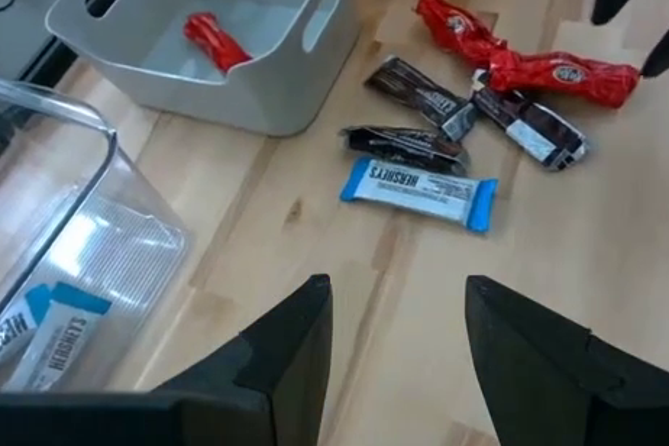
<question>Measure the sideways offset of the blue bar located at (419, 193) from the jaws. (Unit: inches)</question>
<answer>right 1.0</answer>
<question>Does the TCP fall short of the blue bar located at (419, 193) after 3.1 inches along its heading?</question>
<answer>yes</answer>
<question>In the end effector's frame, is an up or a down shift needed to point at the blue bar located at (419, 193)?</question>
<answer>down</answer>
